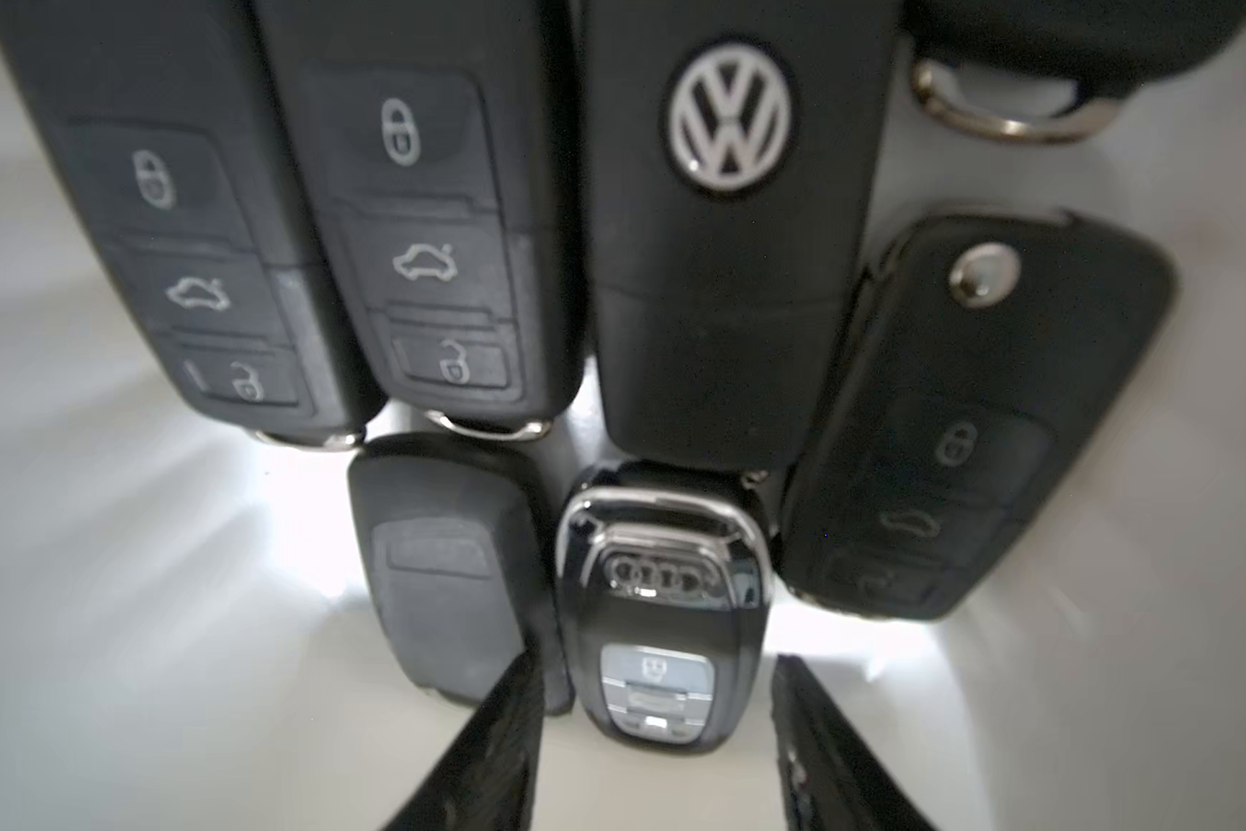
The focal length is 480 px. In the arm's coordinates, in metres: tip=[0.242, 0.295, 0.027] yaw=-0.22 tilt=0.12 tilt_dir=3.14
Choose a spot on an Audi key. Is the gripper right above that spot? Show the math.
Audi key: at (664, 604)
Going straight down, the gripper lands at: (666, 675)
Gap right in the picture ≈ 0.000 m
Gap up in the picture ≈ 0.020 m
Picture right, in the arm's axes = (cos(yaw), sin(yaw)) = (cos(-0.22), sin(-0.22)) = (0.976, -0.218)
Picture up, in the arm's axes = (-sin(yaw), cos(yaw)) = (0.218, 0.976)
Move = gap right · picture right + gap up · picture up = 0.000 · (0.976, -0.218) + 0.020 · (0.218, 0.976) = (0.004, 0.020) m
Goal = tip + move = (0.242, 0.295) + (0.004, 0.020) = (0.246, 0.315) m
Length of the move = √(0.004² + 0.020²) = 0.02040 m
Lined up (within 0.02 m)? 0.02040 ≥ 0.02, so no
